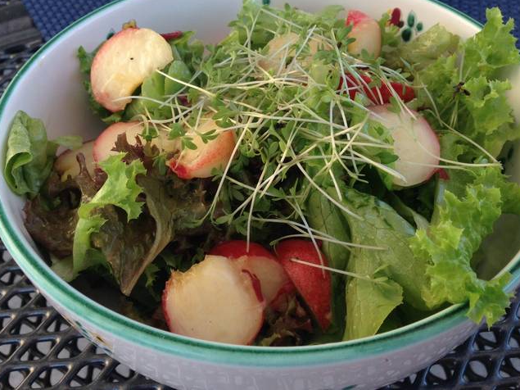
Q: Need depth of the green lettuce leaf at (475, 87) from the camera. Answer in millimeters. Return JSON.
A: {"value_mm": 317}
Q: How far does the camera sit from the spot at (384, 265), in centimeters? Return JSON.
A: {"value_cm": 27.8}
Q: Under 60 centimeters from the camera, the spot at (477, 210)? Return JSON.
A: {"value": true}
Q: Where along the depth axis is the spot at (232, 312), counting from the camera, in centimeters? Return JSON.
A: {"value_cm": 27.4}
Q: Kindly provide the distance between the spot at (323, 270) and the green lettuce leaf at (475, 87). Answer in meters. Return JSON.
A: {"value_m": 0.088}
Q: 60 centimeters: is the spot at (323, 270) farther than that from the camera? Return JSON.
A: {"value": false}
